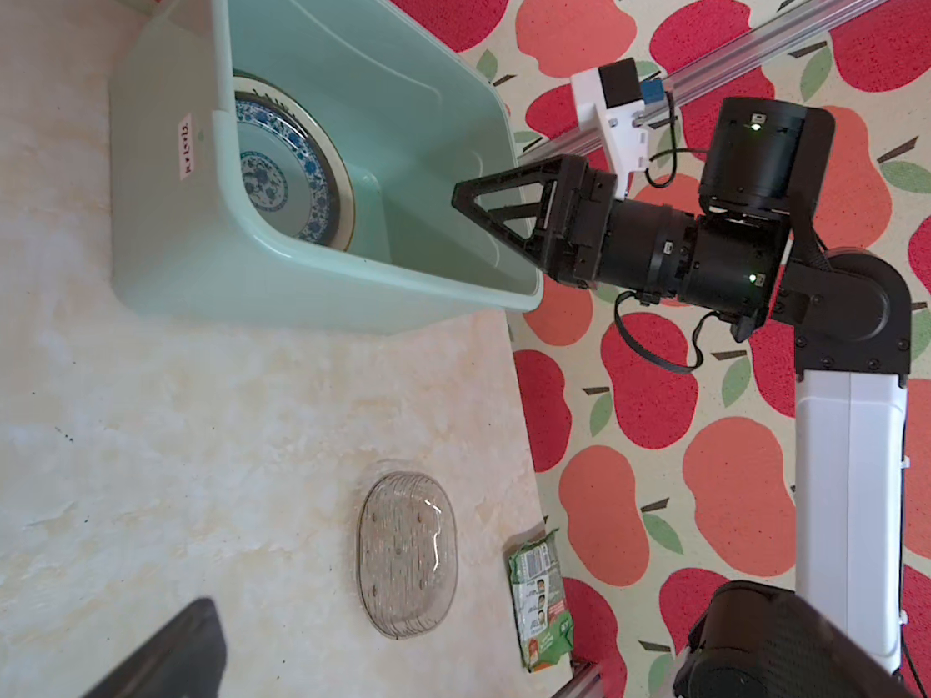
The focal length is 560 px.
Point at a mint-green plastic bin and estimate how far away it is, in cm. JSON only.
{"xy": [267, 12], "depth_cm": 46.3}
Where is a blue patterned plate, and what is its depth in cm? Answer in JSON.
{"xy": [295, 176], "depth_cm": 54.1}
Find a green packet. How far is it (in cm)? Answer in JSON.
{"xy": [545, 628], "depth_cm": 73.2}
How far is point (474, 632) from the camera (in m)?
0.637
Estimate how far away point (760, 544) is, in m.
0.720
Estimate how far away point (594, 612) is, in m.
0.834
